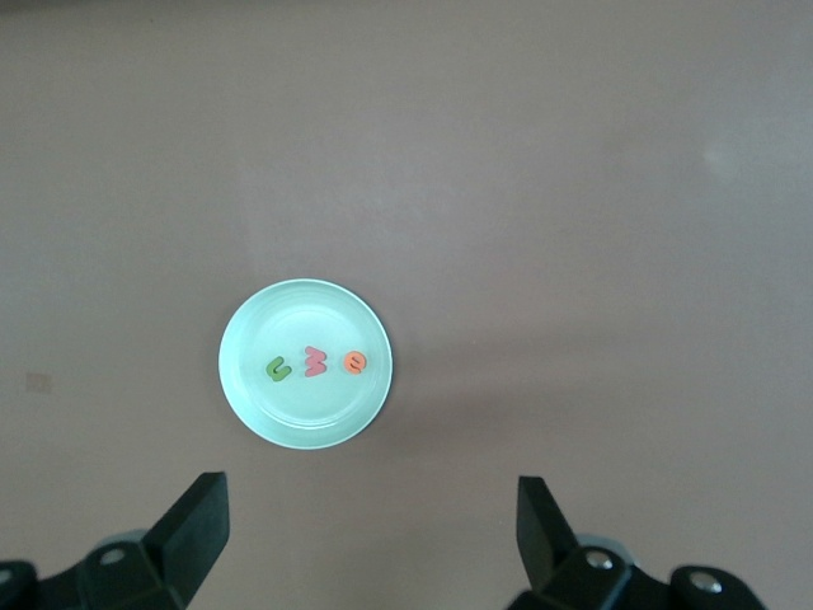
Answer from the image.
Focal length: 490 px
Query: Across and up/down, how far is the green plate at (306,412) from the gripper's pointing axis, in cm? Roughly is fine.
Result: It's 11 centimeters left and 11 centimeters down.
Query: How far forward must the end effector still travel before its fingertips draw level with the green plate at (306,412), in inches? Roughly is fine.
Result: About 16 inches along the axis.
